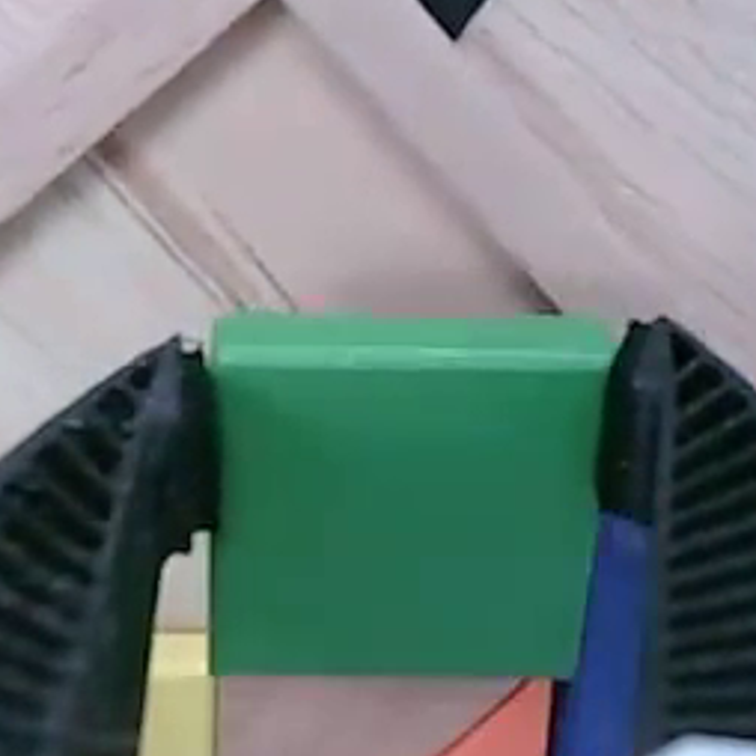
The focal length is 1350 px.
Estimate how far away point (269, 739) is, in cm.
14.8
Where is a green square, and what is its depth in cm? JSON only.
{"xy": [409, 462], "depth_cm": 13.0}
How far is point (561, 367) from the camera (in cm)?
12.7
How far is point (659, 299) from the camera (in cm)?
15.1
